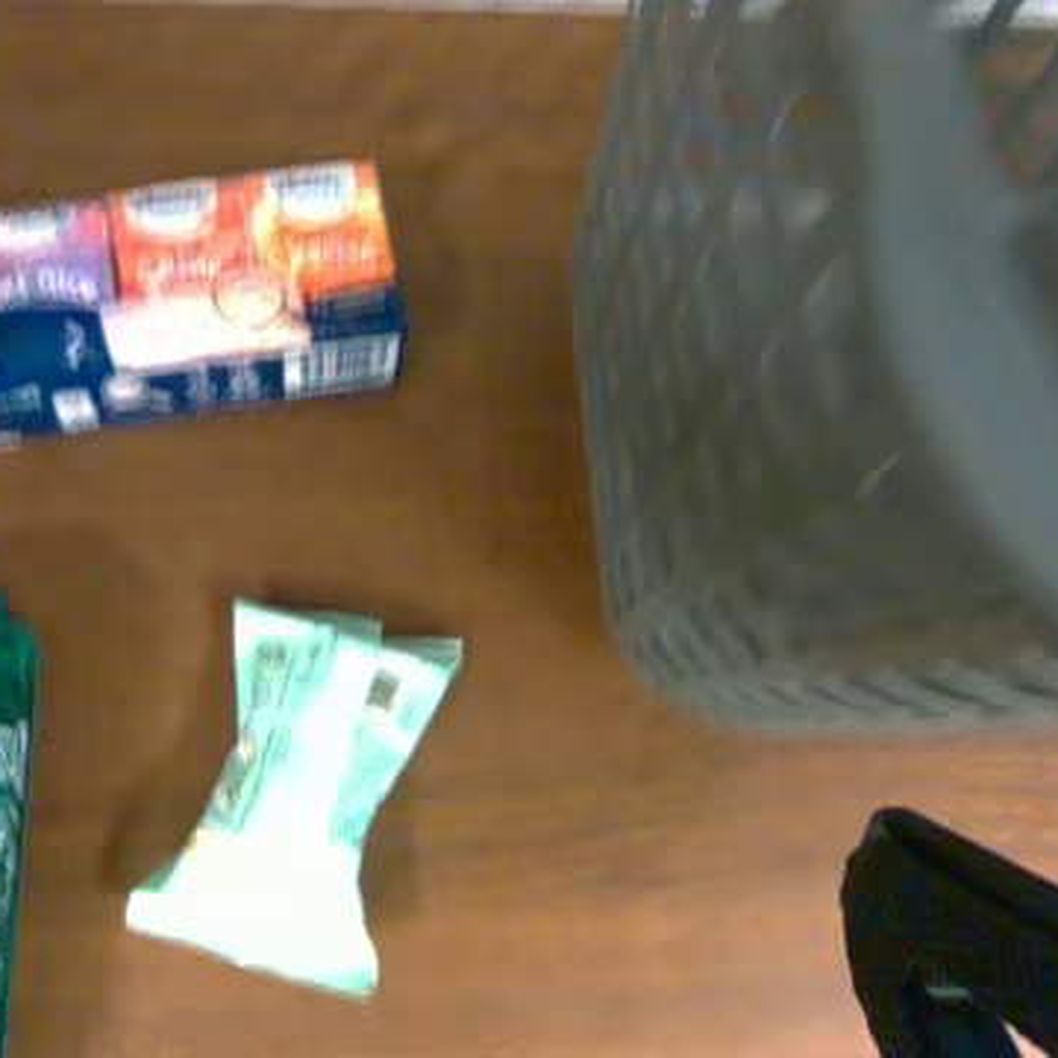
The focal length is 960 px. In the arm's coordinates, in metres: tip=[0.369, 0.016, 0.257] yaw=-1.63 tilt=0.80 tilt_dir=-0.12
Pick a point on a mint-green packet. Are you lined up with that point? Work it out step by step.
Mint-green packet: pixel (251, 897)
Where the gripper would land if lowered straight down: (343, 867)
Gap right in the image ≈ -0.030 m
Gap up in the image ≈ -0.010 m
Image right, in the arm's axes = (cos(yaw), sin(yaw)) = (cos(-1.63), sin(-1.63)) = (-0.059, -0.998)
Image up, in the arm's axes = (-sin(yaw), cos(yaw)) = (0.998, -0.059)
Move = gap right × image right + gap up × image up = -0.030 × (-0.059, -0.998) + (-0.010) × (0.998, -0.059) = (-0.008, 0.031) m
Target = tip + move = (0.369, 0.016) + (-0.008, 0.031) = (0.361, 0.047) m
Distance to move = √((-0.008)² + 0.031²) = 0.032 m
Lined up (within 0.02 m)? 0.032 ≥ 0.02, so no
